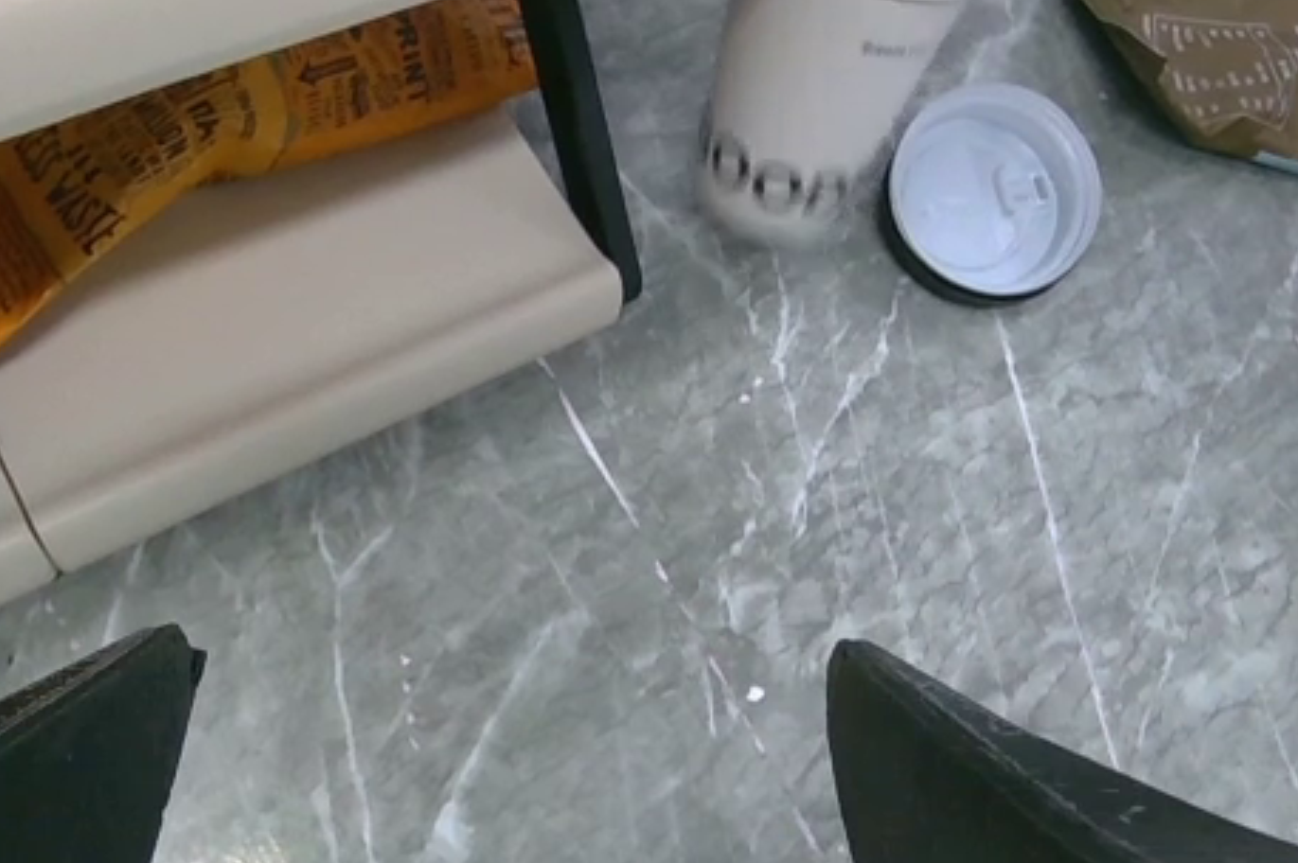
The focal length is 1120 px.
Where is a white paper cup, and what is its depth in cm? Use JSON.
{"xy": [830, 41], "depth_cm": 37.3}
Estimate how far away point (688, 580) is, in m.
0.421
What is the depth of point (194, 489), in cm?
38.3
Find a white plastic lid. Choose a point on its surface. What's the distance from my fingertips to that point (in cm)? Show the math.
Where the fingertips would meet: pixel (503, 661), depth: about 14.9 cm
White plastic lid: pixel (995, 174), depth: about 48.5 cm
Ahead = object depth - fingertip depth = 48.5 - 14.9 = 33.6 cm
Right of the fingertips: about 20.2 cm
Down from the fingertips: about -17.3 cm
Total distance = sqrt(ahead^2 + right^2 + down^2) = sqrt(33.6^2 + 20.2^2 + (-17.3)^2) = 42.9 cm
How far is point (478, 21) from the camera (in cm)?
42.5
